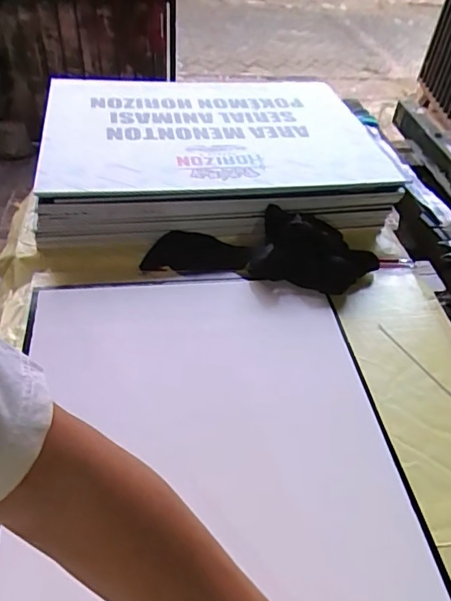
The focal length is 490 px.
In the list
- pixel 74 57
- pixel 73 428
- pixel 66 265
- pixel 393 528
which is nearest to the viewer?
pixel 73 428

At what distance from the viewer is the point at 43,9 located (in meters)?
2.42

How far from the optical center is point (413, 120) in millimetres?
1166

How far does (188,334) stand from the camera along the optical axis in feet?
2.19

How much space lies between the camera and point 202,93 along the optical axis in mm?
971

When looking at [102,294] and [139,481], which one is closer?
[139,481]

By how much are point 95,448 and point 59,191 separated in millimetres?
476

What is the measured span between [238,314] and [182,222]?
18.1 cm

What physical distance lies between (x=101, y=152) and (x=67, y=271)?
0.21 meters

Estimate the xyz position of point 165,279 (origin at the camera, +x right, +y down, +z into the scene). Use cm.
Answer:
(-9.0, -3.1, 72.4)

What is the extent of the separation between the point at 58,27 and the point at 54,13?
64 millimetres

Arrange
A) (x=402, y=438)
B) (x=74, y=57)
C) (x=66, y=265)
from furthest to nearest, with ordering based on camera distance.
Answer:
(x=74, y=57) > (x=66, y=265) > (x=402, y=438)

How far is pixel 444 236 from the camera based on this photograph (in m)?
0.78

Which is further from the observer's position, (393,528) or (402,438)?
(402,438)

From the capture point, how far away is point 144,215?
74.2 cm

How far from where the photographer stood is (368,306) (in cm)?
71.6

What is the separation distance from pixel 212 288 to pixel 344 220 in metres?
0.28

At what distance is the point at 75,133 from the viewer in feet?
2.71

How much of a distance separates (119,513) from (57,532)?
0.130 feet

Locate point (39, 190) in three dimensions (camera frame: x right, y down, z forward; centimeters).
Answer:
(-26.6, -15.7, 69.7)

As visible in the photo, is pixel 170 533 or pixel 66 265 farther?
pixel 66 265

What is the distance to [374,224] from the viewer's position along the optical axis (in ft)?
2.81

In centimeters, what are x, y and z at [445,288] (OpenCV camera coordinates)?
(33.7, -1.8, 74.9)
